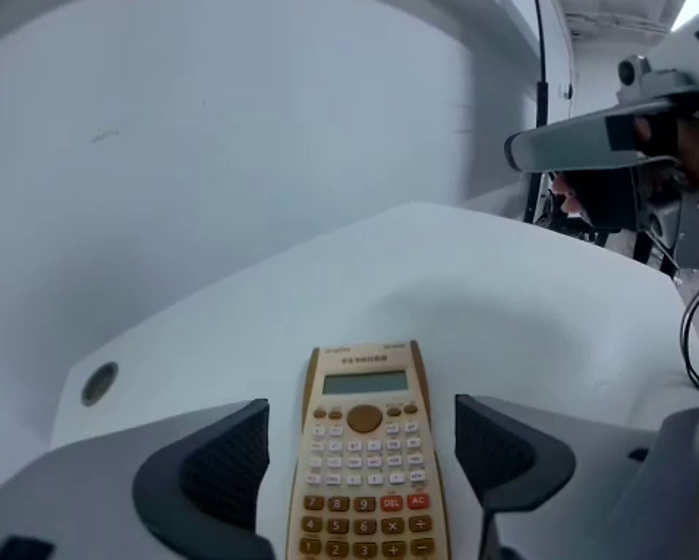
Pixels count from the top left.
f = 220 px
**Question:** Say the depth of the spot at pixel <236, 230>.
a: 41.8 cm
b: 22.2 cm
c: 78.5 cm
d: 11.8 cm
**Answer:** a

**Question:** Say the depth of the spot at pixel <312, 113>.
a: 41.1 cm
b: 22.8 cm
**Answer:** a

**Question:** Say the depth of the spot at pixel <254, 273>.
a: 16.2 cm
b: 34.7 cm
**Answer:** b

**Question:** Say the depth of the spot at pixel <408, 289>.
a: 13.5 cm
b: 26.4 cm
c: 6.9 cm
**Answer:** b

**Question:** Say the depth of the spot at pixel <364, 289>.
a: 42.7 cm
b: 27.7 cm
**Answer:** b

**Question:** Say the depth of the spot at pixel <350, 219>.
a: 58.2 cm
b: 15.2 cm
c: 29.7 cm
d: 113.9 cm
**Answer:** a

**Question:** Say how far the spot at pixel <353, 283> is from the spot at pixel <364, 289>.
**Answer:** 2.0 cm

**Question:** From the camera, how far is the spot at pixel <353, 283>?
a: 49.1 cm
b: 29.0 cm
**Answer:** b

